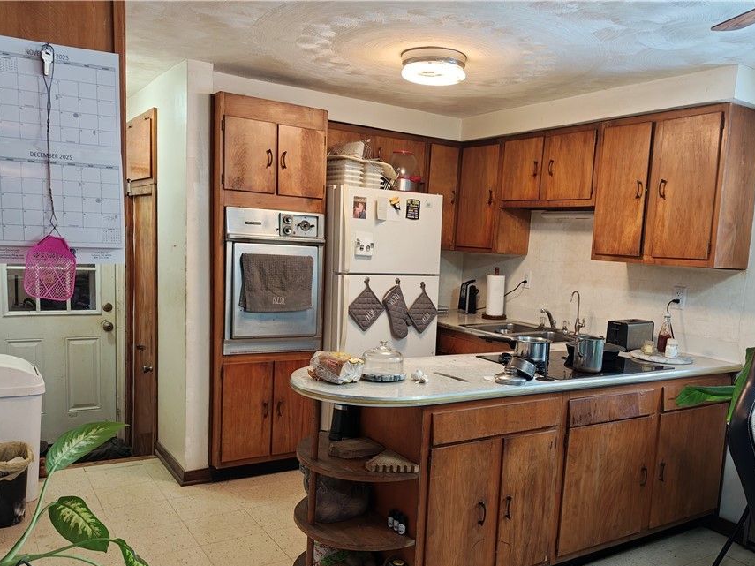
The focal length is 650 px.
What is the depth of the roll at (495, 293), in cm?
473.9
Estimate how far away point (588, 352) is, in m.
2.81
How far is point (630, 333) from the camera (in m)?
3.62
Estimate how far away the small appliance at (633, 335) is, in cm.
369.3
